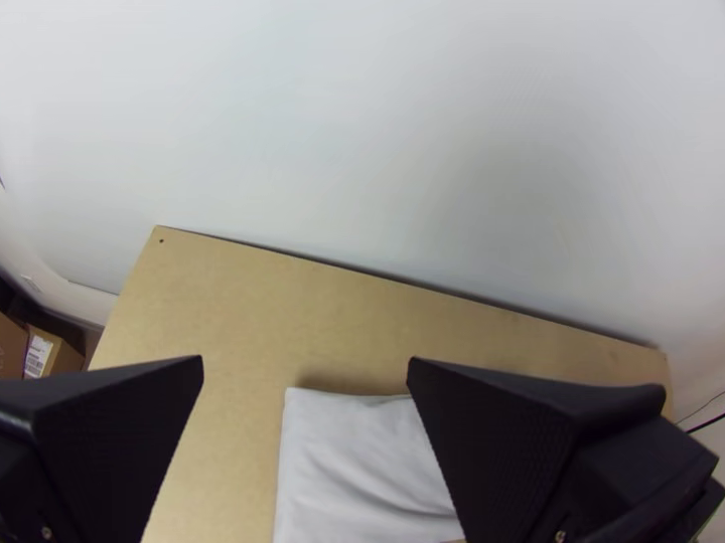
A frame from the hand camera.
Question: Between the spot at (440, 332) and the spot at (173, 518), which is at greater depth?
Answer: the spot at (440, 332)

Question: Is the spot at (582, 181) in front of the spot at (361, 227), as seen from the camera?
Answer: Yep

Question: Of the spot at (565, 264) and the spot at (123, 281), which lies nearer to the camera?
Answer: That's the spot at (565, 264).

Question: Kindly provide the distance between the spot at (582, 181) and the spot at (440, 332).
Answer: About 291 millimeters, straight-line.

